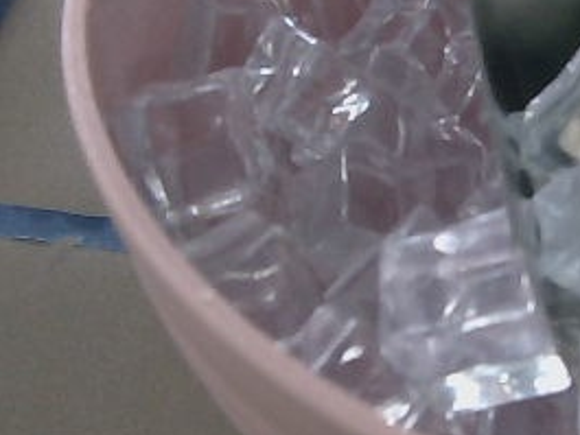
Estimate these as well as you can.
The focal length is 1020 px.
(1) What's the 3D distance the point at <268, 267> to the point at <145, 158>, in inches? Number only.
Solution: 1.2
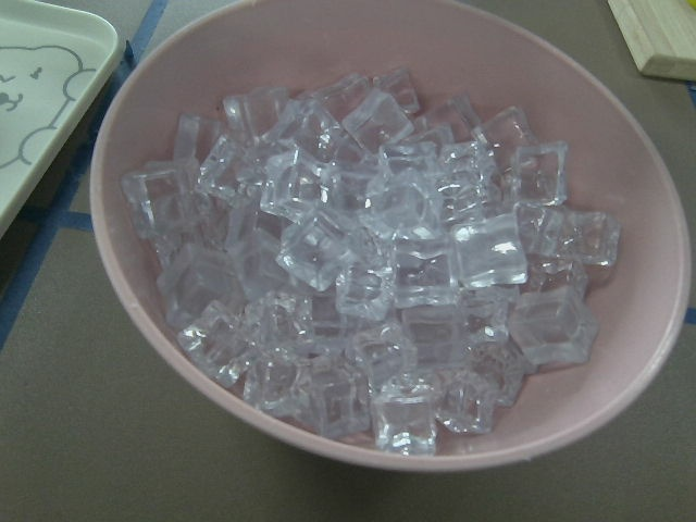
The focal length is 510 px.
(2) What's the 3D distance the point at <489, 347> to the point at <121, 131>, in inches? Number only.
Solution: 6.0
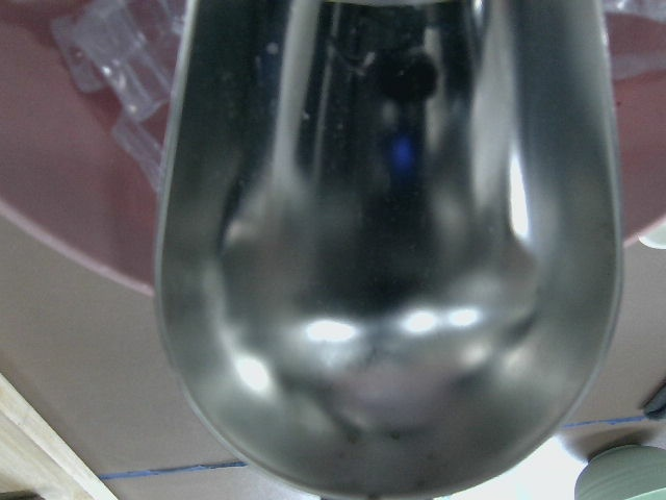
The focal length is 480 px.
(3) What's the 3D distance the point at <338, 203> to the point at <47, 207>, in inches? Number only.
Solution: 2.7
